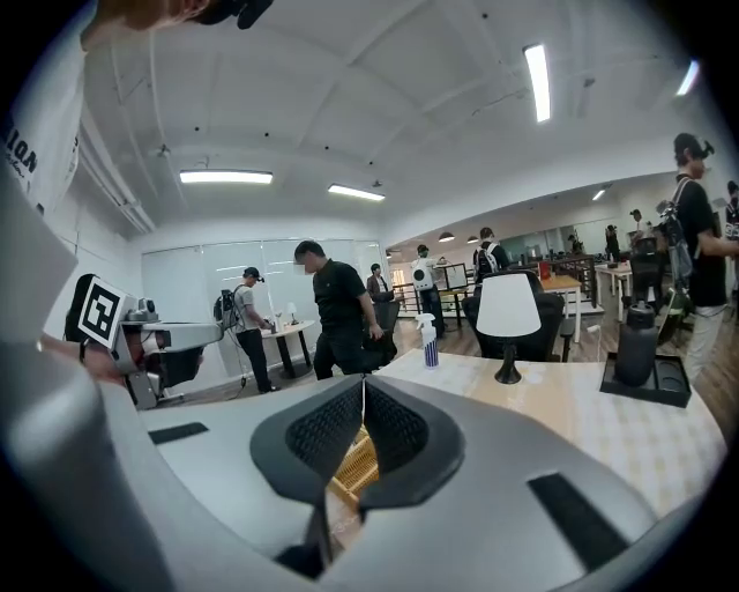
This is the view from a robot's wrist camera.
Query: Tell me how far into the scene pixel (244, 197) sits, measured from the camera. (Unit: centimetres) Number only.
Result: 274.1
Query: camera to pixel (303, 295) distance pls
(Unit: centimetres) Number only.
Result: 337.0
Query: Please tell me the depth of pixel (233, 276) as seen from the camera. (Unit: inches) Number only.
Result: 103.5
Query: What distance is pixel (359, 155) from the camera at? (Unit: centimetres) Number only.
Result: 297.3
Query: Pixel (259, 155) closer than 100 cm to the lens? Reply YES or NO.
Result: NO
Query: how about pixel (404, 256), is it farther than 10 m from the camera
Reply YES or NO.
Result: NO
